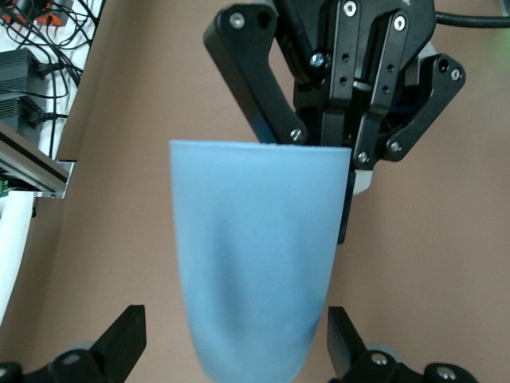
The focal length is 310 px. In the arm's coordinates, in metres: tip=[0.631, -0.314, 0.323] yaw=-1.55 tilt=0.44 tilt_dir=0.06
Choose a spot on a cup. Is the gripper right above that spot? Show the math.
Cup: at (255, 263)
Where the gripper would land: (238, 311)
Error right in the image ~ 0.010 m
Error up in the image ~ 0.021 m
Image right, in the arm's axes = (cos(yaw), sin(yaw)) = (cos(-1.55), sin(-1.55)) = (0.021, -1.000)
Image up, in the arm's axes = (-sin(yaw), cos(yaw)) = (1.000, 0.021)
Move = error right * image right + error up * image up = 0.010 * (0.021, -1.000) + 0.021 * (1.000, 0.021) = (0.021, -0.010) m
Target = tip + move = (0.631, -0.314) + (0.021, -0.010) = (0.652, -0.324) m
Length of the move = sqrt(0.021**2 + (-0.010)**2) = 0.023 m
Lined up (within 0.02 m)? 0.023 >= 0.02, so no
